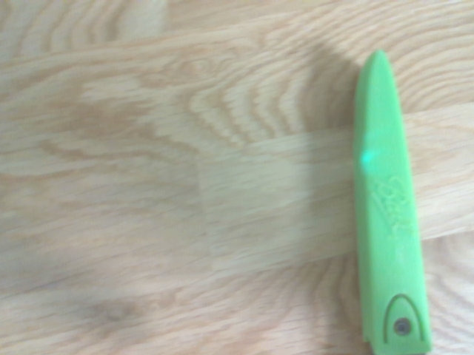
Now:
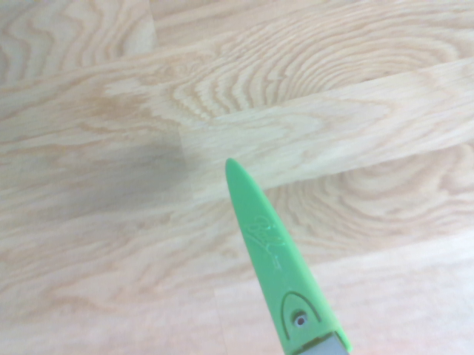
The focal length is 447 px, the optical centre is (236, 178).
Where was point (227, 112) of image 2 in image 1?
[271, 135]
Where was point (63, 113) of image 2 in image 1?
[16, 124]
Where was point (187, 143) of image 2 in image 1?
[208, 181]
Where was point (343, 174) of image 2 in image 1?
[442, 241]
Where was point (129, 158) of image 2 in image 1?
[117, 200]
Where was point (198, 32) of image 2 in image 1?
[232, 12]
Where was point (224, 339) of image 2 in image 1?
out of view
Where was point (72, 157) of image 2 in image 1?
[27, 194]
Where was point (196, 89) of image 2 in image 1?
[226, 97]
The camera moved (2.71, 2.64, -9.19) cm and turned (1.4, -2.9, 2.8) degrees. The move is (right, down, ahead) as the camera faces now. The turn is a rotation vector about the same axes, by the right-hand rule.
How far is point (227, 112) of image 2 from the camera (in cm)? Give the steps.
In image 1: (271, 135)
Lens distortion: small
Corrected for the turn = (271, 135) rotated by (-1.4, 2.9, -2.8) degrees = (292, 144)
Shift in x = 292 − 227 = 65 px
Pixels from centre = 292 − 236 = 56 px
Depth = (focal length × move right − pixels from centre × move ahead) ÷ shift = (447 × 2.71 − 56 × (-9.19)) ÷ 65 = (1211.37 − (-514.64)) ÷ 65 = 1726.01 ÷ 65 = 26.6 cm
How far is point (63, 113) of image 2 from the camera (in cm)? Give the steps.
In image 1: (16, 124)
Lens distortion: small
Corrected for the turn = (16, 124) rotated by (-1.4, 2.9, -2.8) degrees = (42, 146)
Shift in y = 146 − 113 = 33 px
Pixels from centre = 146 − 178 = -32 px
Depth = (focal length × move down − pixels from centre × move ahead) ÷ shift = (447 × 2.64 − (-32) × (-9.19)) ÷ 33 = (1180.08 − 294.08) ÷ 33 = 886 ÷ 33 = 26.8 cm
